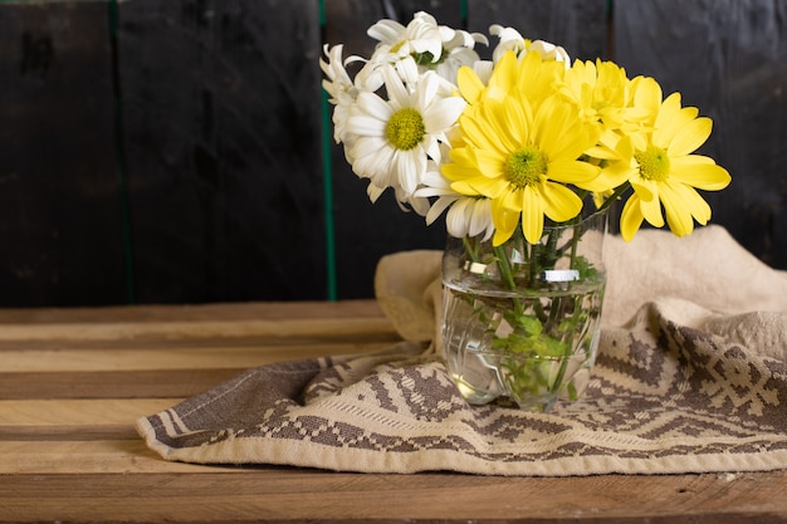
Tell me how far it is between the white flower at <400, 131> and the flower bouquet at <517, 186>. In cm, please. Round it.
About 6 centimetres
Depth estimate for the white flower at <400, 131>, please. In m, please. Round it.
About 0.70 metres
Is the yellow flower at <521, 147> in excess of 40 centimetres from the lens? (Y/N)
Y
